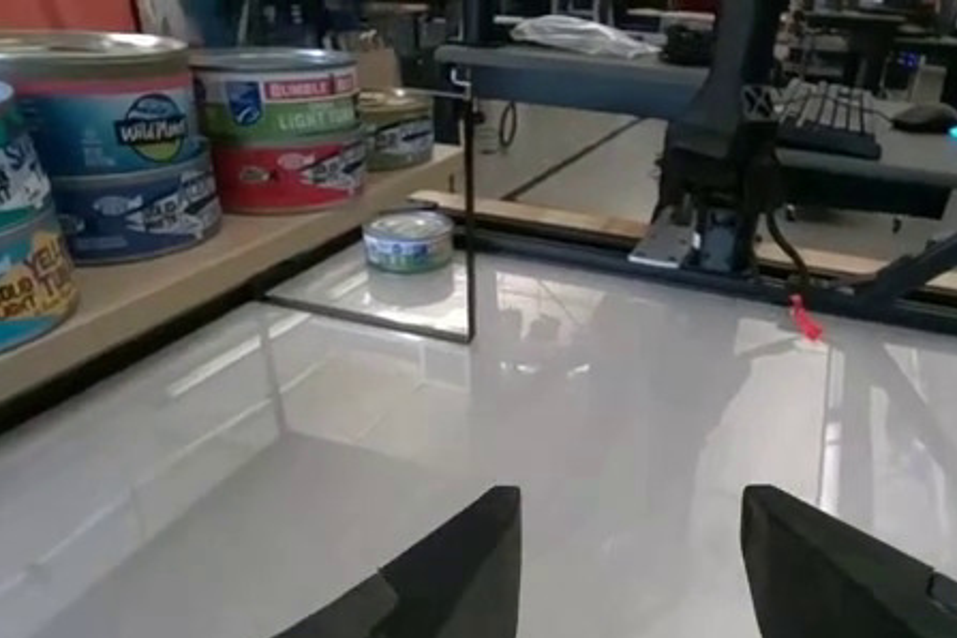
Query: If the green-sided tin seen at x=277, y=93 were pushed a little toward the right edge of the frame, would it get farther from the centre?
Result: no
Query: If the silver lid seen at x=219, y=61 were moved farther out on its current side of the gripper, which way would it go in the image, right or left?
Result: left
Query: If the right half of the photo were blacked out, could you still see the silver lid?
Result: yes
